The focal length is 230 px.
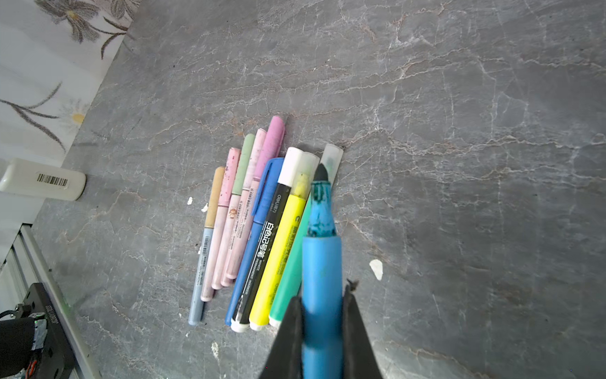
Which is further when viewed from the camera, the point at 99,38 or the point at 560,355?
the point at 99,38

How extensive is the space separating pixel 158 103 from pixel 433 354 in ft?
1.459

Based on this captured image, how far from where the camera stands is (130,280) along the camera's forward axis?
30.5 cm

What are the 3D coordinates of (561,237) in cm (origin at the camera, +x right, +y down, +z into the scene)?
(13.4, 2.4, 11.3)

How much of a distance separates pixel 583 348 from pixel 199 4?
55.4 cm

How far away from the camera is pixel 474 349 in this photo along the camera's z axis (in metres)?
0.123

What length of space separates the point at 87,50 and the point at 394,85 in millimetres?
689

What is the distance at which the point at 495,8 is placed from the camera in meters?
0.153

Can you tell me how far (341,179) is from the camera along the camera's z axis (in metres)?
0.187

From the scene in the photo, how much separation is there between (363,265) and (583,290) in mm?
110

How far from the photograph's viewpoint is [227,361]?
0.206 metres

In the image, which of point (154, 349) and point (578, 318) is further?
point (154, 349)

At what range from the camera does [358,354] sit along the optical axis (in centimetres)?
6.7

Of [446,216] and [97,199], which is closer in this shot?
[446,216]

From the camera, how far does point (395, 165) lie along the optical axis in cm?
16.7

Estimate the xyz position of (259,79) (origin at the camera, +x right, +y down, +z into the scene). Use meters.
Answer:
(-0.049, -0.119, 0.270)

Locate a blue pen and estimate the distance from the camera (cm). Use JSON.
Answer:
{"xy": [322, 261], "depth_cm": 8.4}

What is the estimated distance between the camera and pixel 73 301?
36.5cm
